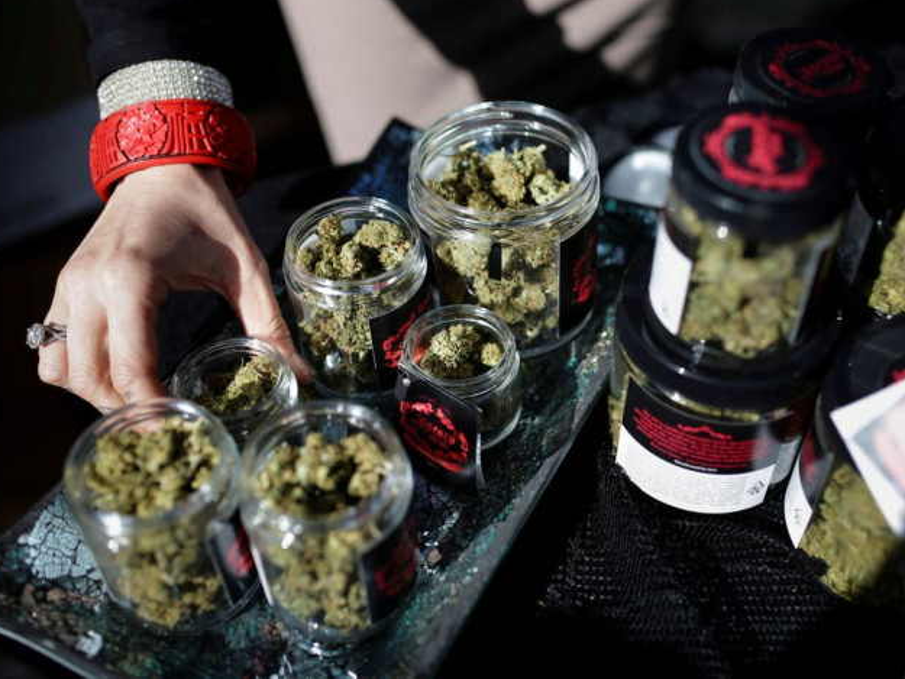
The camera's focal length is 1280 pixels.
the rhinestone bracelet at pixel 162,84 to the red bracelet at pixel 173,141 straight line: 3 centimeters
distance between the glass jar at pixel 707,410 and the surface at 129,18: 33 centimeters
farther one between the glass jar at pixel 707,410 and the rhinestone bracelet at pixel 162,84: The rhinestone bracelet
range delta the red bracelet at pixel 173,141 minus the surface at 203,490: 12 centimeters
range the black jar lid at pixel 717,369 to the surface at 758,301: 3 centimeters
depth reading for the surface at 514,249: 56 centimeters
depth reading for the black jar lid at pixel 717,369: 48 centimeters
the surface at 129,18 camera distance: 60 centimeters
